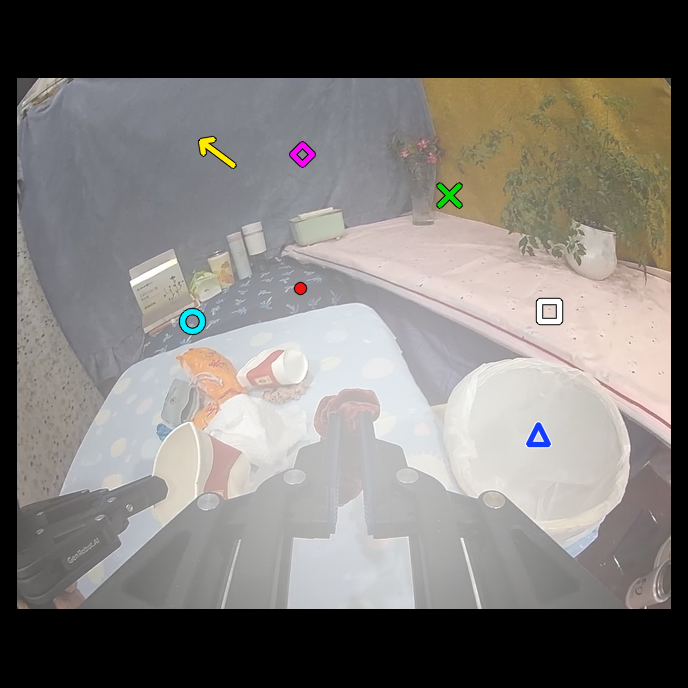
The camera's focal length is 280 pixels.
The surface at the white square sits 408 mm from the camera.
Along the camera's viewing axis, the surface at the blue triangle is 365 mm out.
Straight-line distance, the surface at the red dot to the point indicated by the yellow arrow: 720 mm.
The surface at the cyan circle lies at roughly 798 mm from the camera.
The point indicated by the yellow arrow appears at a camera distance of 739 mm.
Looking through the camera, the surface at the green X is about 1089 mm away.
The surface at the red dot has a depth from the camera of 870 mm.
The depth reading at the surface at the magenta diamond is 949 mm.
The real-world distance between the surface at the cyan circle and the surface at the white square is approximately 943 mm.
